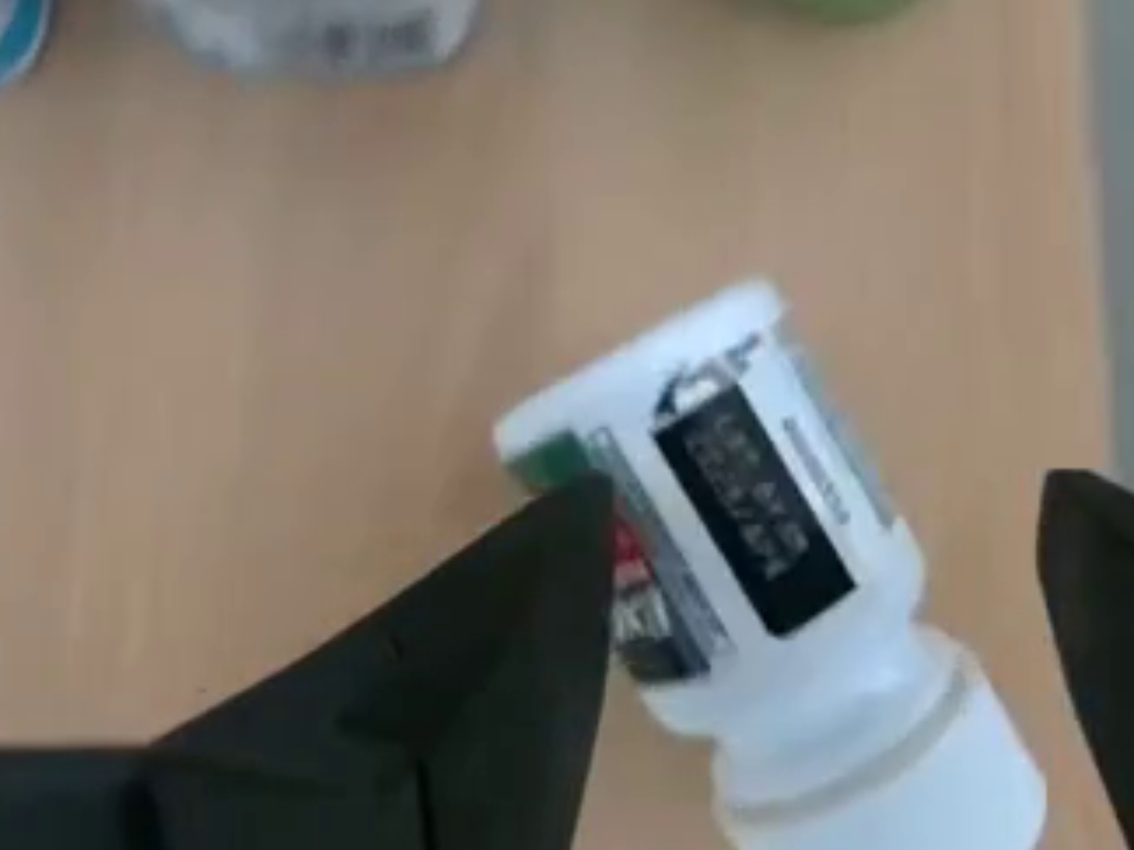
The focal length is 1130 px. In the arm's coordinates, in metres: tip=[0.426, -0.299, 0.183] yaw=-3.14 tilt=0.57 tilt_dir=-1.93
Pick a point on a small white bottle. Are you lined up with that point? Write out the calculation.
Small white bottle: pixel (764, 575)
Where the gripper would land: (807, 508)
Offset right in the picture ≈ -0.005 m
Offset up in the picture ≈ -0.007 m
Picture right, in the arm's axes = (cos(yaw), sin(yaw)) = (cos(-3.14), sin(-3.14)) = (-1.000, -0.002)
Picture up, in the arm's axes = (-sin(yaw), cos(yaw)) = (0.002, -1.000)
Move = offset right × picture right + offset up × picture up = -0.005 × (-1.000, -0.002) + (-0.007) × (0.002, -1.000) = (0.005, 0.007) m
Target = tip + move = (0.426, -0.299) + (0.005, 0.007) = (0.431, -0.292) m
Length of the move = √(0.005² + 0.007²) = 0.009 m
Lined up (within 0.02 m)? 0.009 < 0.02, so yes
